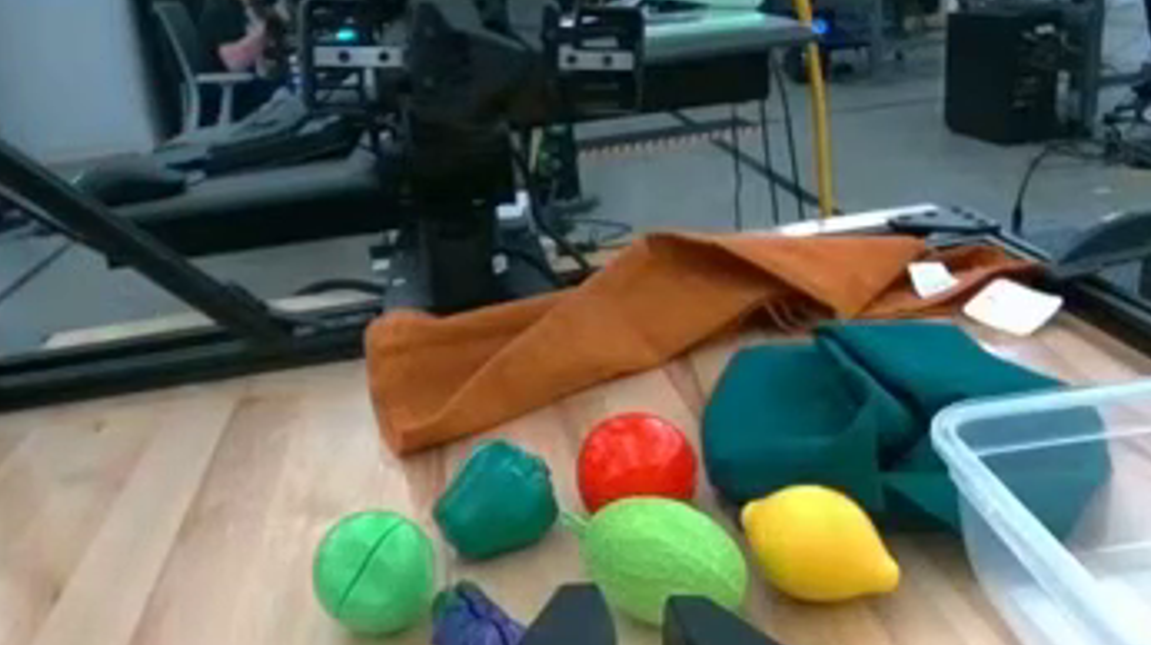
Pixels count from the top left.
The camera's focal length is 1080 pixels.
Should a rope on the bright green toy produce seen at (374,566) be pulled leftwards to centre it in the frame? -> no
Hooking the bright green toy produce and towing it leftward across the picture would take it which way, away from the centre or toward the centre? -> away from the centre
